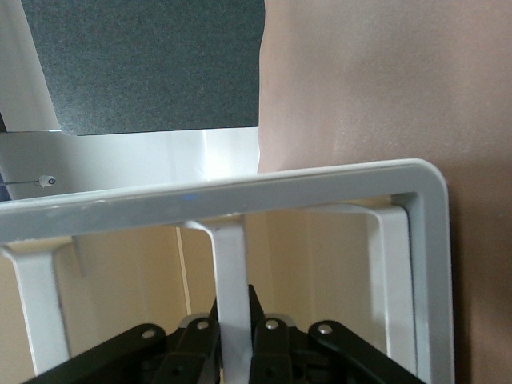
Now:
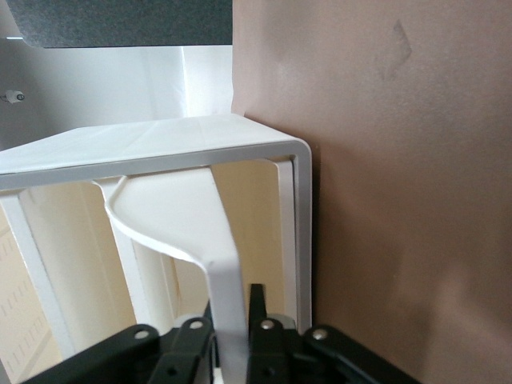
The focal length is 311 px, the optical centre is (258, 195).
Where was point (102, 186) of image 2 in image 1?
[18, 262]
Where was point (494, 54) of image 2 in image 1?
out of view
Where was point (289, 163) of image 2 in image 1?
[399, 211]
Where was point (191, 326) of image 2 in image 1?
on the gripper
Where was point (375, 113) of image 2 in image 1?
out of view
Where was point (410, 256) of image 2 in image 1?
out of view
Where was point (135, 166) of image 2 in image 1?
[90, 216]
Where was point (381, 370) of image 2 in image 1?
on the gripper
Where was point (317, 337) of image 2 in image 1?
on the gripper
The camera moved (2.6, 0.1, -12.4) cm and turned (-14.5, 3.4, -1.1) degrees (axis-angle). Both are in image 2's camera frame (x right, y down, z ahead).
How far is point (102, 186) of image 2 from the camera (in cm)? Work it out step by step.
Same point in image 1: (18, 262)
Lens distortion: small
With the camera's turn undone = (18, 262) rotated by (14.5, -3.4, 1.1) degrees = (-8, 179)
Shift in x = -8 - 102 = -110 px
Pixels from centre = -8 - 258 = -266 px
Depth = (focal length · move right - pixels from centre · move ahead) / shift = (311 · 2.6 - (-266) · (-12.4)) / (-110) = (808.6 - 3298.4) / (-110) = -2489.8 / (-110) = 22.6 cm
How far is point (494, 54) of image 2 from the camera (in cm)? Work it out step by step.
Same point in image 1: out of view, so can't triangulate
Estimated depth ≈ 10.1 cm
